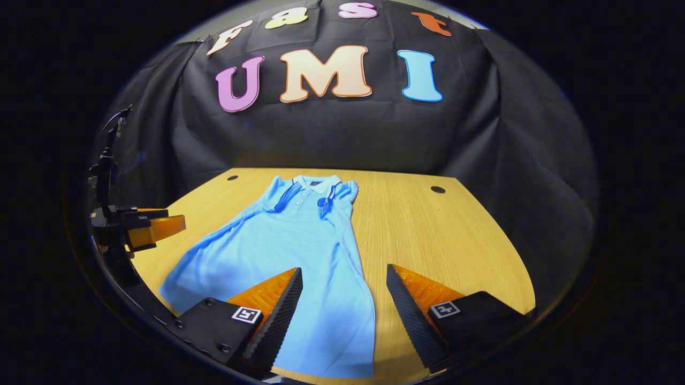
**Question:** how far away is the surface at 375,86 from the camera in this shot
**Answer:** 502mm

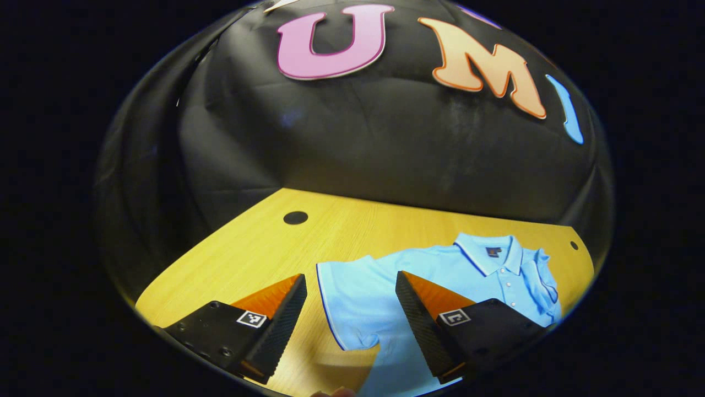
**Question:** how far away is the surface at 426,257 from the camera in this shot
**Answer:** 236mm

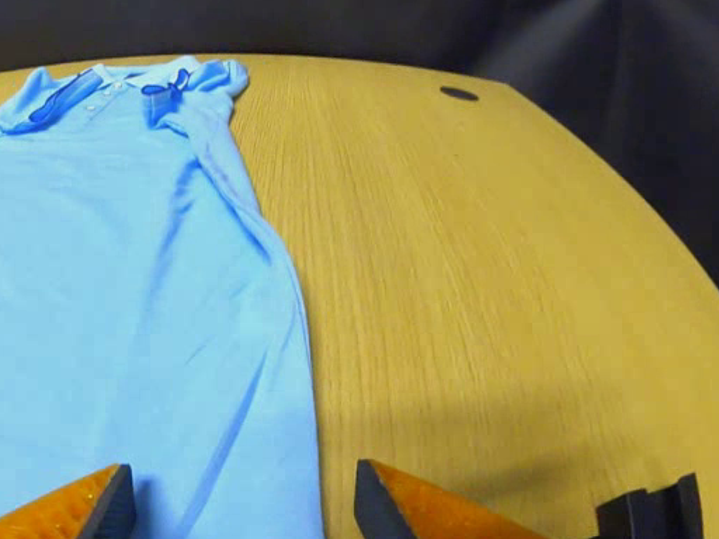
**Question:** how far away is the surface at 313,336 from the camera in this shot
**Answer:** 208mm

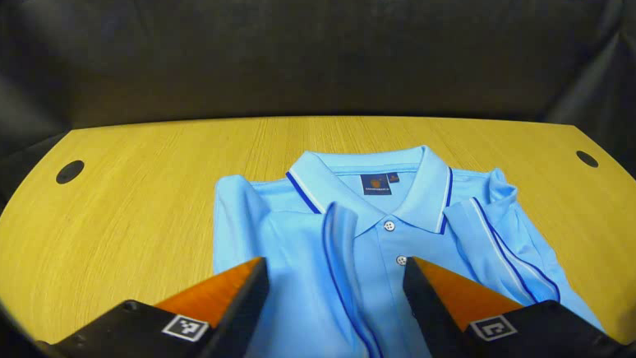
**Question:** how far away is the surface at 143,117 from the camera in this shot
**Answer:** 316mm

